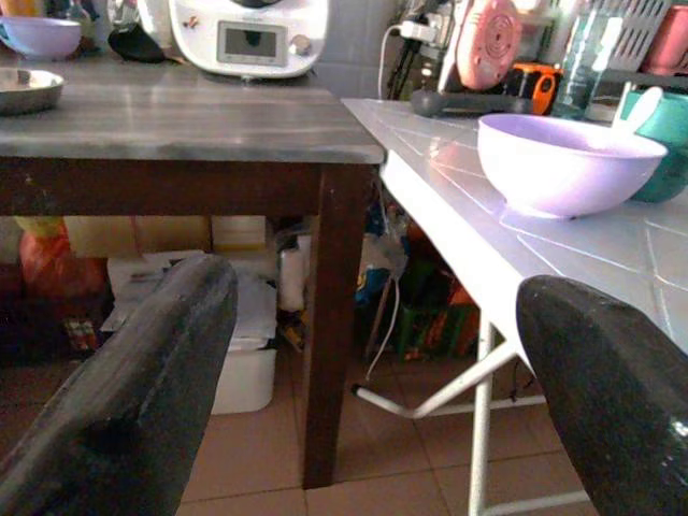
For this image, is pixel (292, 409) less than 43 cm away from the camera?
no
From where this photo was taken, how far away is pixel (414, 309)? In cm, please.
103.1
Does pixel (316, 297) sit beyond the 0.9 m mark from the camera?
no
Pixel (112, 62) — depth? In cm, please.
85.5
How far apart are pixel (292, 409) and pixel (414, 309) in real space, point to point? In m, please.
0.377
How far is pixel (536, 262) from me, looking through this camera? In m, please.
0.290
